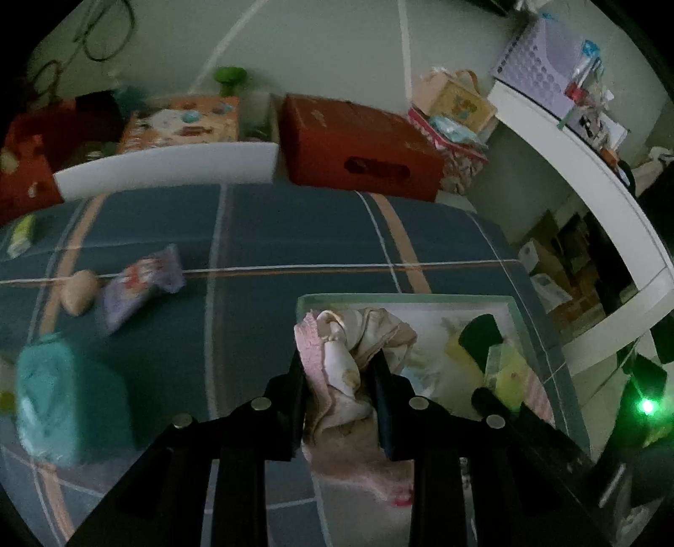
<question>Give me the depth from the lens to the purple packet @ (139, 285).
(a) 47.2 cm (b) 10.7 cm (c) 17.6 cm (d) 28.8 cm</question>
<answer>(c)</answer>
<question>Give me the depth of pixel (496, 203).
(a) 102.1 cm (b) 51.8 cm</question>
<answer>(a)</answer>
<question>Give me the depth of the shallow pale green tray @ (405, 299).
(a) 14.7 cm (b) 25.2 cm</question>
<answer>(b)</answer>
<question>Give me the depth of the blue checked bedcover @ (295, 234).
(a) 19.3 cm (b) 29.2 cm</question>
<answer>(b)</answer>
